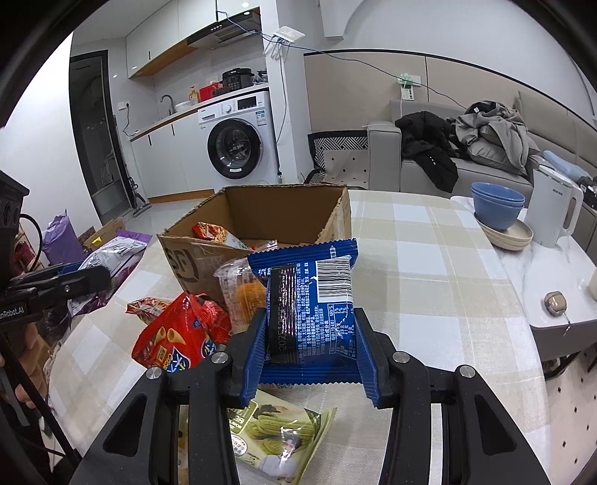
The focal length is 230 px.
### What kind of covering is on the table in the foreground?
The table is covered with a checked cloth in pale beige and white tones.

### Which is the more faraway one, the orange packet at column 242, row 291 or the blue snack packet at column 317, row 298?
My answer is the orange packet.

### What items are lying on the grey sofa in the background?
Black and grey garments are piled on the grey sofa.

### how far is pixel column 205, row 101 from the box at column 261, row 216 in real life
Straight line: 184.2 cm.

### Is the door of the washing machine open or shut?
The door of the washing machine is shut.

